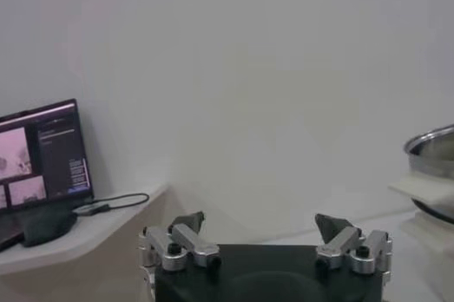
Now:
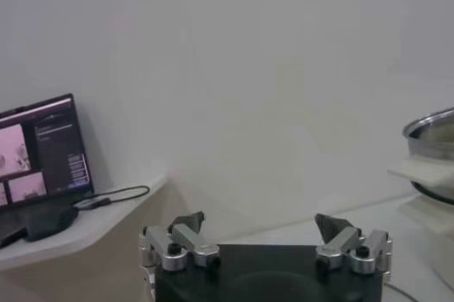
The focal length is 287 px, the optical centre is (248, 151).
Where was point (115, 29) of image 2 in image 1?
[122, 36]
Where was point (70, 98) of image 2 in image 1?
[74, 103]
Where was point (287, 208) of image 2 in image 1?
[287, 220]
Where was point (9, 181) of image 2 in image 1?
[10, 184]
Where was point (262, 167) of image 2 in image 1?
[263, 178]
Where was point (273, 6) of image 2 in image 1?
[277, 19]
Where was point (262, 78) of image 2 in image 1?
[265, 89]
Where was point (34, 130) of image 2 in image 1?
[37, 134]
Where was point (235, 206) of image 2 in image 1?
[234, 215]
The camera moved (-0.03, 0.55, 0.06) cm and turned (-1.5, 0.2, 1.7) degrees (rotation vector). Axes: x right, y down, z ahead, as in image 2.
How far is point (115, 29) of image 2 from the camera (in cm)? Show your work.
In image 1: (122, 36)
Lens distortion: small
With the camera's turn undone = (122, 36) rotated by (1.5, -0.2, -1.7) degrees = (116, 31)
Parallax in y = 31 - 29 = 2 px, too small to triangulate
Estimated depth ≈ 68.1 cm
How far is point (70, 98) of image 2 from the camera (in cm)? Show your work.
In image 1: (74, 103)
Lens distortion: small
With the camera's turn undone = (74, 103) rotated by (1.5, -0.2, -1.7) degrees = (70, 100)
Parallax in y = 100 - 98 = 2 px, too small to triangulate
Estimated depth ≈ 69.1 cm
